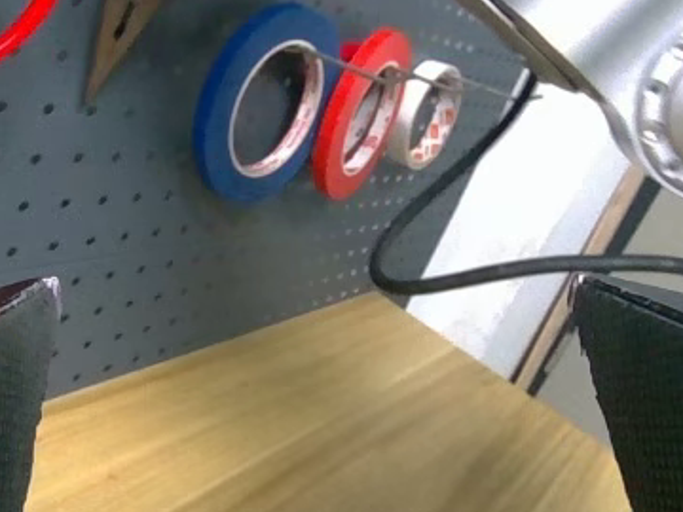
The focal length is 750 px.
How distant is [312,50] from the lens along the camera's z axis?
40.8cm

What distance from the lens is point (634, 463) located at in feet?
0.310

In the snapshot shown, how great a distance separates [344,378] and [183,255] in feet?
0.644

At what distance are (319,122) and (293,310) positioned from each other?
204mm

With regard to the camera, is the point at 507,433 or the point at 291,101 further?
the point at 507,433

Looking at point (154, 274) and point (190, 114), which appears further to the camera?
point (154, 274)

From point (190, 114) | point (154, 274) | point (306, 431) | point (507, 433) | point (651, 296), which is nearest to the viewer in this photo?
point (651, 296)

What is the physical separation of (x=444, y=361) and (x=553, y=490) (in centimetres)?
15.0

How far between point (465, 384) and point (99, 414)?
34.8 cm

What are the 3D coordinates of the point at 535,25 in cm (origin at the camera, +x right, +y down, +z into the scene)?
(5.5, -6.6, 21.9)

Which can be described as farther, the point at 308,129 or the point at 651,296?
the point at 308,129

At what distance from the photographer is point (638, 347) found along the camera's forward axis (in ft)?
0.306

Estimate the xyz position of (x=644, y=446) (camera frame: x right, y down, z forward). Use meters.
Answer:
(0.035, 0.022, 0.092)

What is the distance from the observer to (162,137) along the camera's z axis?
364mm

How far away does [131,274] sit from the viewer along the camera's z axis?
0.418m

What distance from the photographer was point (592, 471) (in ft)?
2.092

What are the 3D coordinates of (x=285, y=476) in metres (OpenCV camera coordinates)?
(-0.035, 0.136, 0.460)

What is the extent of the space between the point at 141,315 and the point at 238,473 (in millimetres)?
112

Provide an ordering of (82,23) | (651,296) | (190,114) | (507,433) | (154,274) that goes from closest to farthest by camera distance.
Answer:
(651,296), (82,23), (190,114), (154,274), (507,433)

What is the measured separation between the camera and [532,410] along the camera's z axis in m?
0.684

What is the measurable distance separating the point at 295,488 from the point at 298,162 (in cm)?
20.2

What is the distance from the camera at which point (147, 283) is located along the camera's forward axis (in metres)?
0.436

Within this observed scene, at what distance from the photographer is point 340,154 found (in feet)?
1.610
